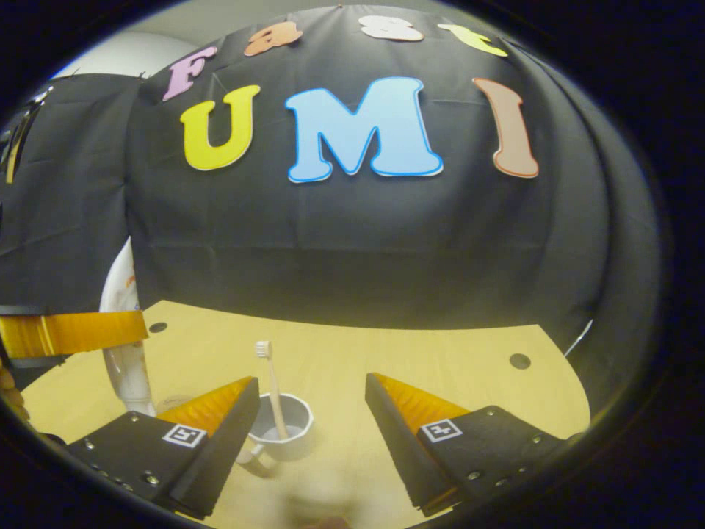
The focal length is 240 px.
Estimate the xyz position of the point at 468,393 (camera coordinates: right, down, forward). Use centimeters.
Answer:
(21.1, 24.2, 31.3)

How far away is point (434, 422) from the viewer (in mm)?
74

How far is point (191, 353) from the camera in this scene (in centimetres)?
37.8

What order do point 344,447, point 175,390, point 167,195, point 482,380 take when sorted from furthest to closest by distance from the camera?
point 167,195 > point 482,380 > point 175,390 > point 344,447

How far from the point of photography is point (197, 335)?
444 millimetres

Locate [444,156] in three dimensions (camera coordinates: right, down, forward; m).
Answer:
(0.212, -0.264, 0.440)

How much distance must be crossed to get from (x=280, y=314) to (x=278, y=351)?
0.215m

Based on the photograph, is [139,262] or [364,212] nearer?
[364,212]

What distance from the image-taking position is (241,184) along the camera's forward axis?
0.559 metres

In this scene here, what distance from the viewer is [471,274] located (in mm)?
504

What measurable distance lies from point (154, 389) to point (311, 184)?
1.977 feet

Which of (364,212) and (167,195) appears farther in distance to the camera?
(167,195)

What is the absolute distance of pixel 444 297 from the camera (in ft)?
1.742

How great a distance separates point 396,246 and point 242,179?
0.448 metres

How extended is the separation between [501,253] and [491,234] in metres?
0.060

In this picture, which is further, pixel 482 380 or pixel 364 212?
pixel 364 212

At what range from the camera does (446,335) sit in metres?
0.491

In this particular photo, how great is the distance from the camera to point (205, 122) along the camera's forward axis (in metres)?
0.518

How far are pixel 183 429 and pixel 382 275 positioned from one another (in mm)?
514

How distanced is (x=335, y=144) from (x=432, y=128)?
23.3 cm

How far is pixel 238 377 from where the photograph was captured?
0.342 meters

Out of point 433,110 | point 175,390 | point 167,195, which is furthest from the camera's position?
point 167,195

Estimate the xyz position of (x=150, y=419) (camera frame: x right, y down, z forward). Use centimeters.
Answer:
(-8.1, 7.6, 4.9)
